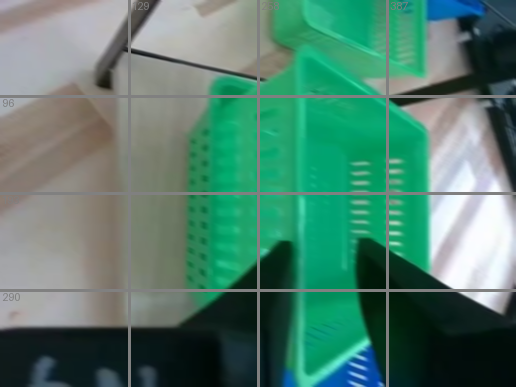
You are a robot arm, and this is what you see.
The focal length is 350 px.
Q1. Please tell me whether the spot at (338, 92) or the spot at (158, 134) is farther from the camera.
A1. the spot at (158, 134)

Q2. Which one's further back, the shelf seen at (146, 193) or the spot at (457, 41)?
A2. the spot at (457, 41)

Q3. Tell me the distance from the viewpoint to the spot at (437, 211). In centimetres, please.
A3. approx. 43.3 cm

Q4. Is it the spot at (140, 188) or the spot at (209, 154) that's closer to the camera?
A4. the spot at (209, 154)

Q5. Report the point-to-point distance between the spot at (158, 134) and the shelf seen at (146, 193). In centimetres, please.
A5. approx. 3.3 cm

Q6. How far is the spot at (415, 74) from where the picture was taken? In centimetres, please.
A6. approx. 31.5 cm

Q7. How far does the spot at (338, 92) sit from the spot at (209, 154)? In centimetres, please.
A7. approx. 6.8 cm

